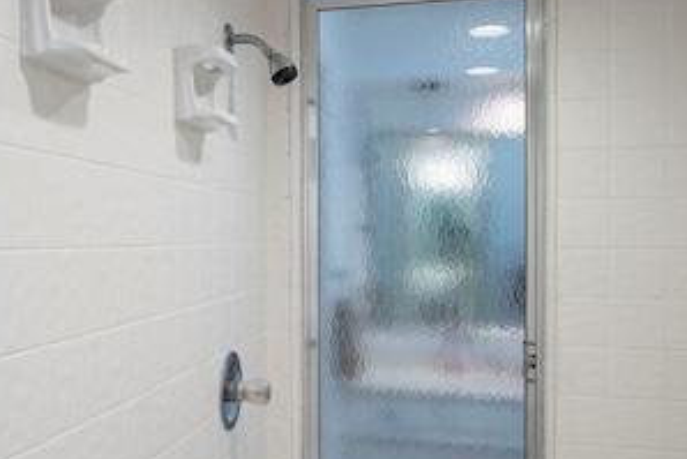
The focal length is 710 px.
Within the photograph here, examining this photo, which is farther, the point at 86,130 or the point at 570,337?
the point at 570,337

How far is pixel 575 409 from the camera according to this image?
2.02 meters

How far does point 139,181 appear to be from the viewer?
1.15 meters

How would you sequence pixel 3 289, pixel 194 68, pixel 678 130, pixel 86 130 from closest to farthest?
pixel 3 289
pixel 86 130
pixel 194 68
pixel 678 130

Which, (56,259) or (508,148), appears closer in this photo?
(56,259)

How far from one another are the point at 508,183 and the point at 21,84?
5.05ft

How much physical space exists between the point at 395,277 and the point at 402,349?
0.68ft

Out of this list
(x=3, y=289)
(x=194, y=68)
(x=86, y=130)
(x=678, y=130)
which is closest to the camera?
(x=3, y=289)

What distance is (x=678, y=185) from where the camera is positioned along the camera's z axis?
2.00 metres

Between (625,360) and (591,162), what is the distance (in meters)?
0.53

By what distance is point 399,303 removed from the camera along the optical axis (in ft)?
6.94

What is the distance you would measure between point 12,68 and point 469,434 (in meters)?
1.69

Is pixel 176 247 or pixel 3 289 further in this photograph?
pixel 176 247

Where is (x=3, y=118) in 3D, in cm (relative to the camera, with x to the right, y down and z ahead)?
(-39, -13, 77)

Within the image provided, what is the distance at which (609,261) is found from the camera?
201 cm

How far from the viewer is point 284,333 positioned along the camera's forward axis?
2.07 m

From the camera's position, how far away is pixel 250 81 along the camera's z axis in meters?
1.91

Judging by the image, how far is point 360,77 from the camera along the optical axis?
2.15 m

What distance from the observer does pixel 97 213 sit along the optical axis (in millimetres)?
997

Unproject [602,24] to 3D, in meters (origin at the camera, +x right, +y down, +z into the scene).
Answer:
(0.67, -0.54, 2.03)

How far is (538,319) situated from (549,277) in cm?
13

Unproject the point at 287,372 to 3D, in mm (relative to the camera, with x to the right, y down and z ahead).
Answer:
(-172, 418, 2061)

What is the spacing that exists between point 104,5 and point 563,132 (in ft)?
4.66
